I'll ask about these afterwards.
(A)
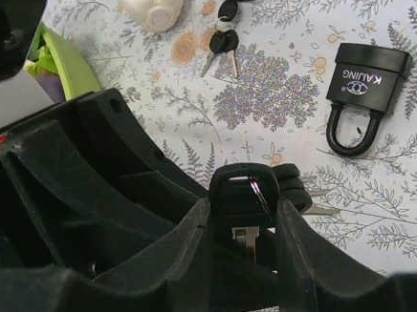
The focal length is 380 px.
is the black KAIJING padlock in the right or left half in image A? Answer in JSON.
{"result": "right"}
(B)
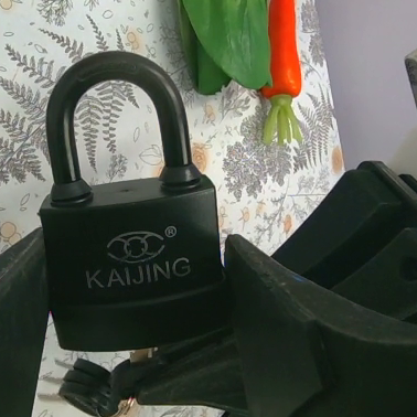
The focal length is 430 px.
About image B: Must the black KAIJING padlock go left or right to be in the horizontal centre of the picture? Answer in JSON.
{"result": "right"}
